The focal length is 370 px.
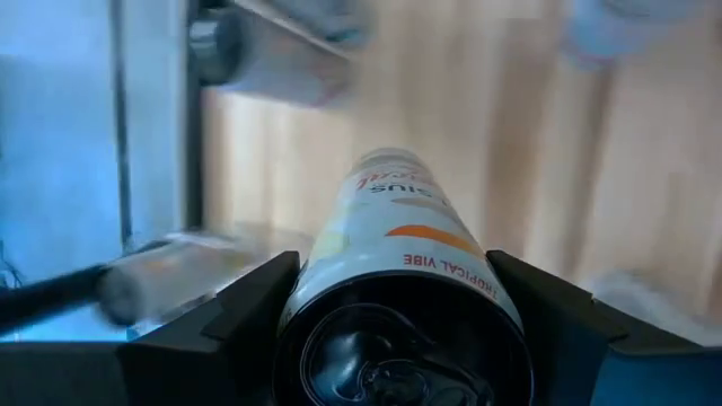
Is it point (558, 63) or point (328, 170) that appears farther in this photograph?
point (328, 170)

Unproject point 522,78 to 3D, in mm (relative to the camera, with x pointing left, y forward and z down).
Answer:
(-133, 303, -107)

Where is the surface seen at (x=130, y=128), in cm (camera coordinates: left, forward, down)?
(30.8, 47.9, -10.4)

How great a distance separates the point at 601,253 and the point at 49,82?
73.0cm

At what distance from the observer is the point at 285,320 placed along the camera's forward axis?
0.076 m

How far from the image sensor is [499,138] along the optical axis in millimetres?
318

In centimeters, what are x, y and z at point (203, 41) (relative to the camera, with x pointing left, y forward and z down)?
(9.9, 22.5, -10.2)

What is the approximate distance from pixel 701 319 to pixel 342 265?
346mm

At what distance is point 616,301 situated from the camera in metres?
0.303

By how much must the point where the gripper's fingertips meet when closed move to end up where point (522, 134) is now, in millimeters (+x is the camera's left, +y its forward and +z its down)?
(-126, 201, -80)

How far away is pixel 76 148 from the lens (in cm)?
52.9

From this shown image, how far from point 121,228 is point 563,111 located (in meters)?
0.565

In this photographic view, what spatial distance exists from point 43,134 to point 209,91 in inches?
13.24

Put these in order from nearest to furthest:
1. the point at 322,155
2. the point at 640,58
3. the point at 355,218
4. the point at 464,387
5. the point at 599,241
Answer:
the point at 464,387, the point at 355,218, the point at 640,58, the point at 599,241, the point at 322,155

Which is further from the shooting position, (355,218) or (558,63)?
(558,63)

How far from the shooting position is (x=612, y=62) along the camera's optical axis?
278 millimetres

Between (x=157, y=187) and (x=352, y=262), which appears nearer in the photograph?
(x=352, y=262)

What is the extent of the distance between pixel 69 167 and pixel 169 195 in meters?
0.211

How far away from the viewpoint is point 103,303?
29.2 centimetres

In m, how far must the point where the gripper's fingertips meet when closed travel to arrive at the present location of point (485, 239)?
0.249

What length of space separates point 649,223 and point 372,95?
0.258m

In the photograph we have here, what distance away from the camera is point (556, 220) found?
1.020ft

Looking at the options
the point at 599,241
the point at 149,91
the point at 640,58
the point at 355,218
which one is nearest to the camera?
the point at 355,218

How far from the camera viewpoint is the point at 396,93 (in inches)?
13.57

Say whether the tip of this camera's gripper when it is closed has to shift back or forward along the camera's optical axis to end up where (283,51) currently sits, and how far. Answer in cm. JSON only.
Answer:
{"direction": "forward", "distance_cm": 13.3}

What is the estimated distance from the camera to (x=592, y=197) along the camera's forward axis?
0.298 metres

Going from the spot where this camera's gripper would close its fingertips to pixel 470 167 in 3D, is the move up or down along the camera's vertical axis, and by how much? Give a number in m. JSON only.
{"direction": "up", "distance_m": 0.054}
